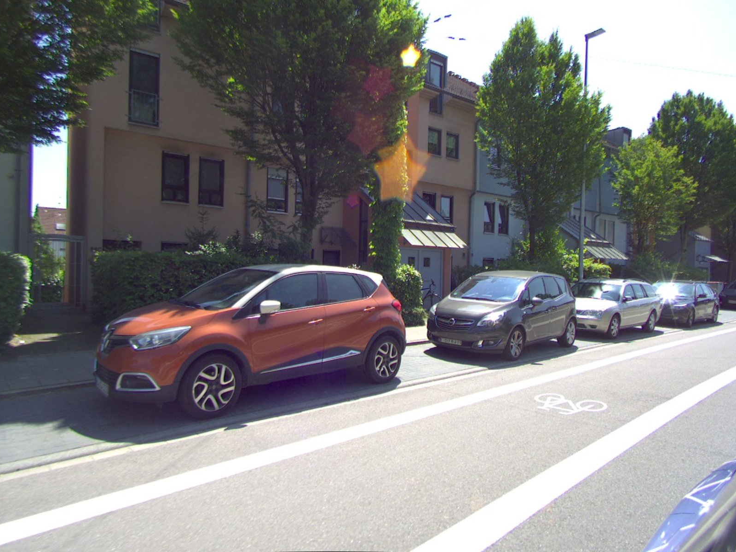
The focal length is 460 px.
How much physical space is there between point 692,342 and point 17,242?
55.3 ft

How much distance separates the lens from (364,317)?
613 centimetres

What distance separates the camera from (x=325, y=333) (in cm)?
561

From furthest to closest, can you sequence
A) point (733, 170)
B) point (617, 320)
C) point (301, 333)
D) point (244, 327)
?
1. point (733, 170)
2. point (617, 320)
3. point (301, 333)
4. point (244, 327)

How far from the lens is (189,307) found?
15.9ft

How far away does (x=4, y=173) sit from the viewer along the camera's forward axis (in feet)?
35.7

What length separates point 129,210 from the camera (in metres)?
12.9

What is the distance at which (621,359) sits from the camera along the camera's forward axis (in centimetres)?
907

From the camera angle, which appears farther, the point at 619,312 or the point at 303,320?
the point at 619,312

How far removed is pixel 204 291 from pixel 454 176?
1702 centimetres

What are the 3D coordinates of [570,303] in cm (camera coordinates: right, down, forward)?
(432, 56, 1018)

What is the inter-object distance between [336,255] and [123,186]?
25.5 ft

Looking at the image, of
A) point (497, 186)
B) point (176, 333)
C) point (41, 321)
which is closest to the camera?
point (176, 333)

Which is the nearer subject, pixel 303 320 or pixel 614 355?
pixel 303 320

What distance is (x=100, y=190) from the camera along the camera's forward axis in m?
12.2

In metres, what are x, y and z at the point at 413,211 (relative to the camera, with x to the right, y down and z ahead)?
(1.63, -2.25, 16.71)

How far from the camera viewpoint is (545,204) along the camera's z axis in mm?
17204

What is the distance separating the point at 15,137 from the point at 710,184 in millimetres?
34371

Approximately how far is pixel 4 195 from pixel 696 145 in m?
34.3

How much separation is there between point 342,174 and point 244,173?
4.93 metres

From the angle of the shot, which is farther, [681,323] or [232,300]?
[681,323]

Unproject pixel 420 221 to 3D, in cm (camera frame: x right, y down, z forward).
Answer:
(177, -181, 1592)

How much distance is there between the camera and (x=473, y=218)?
22.1 m
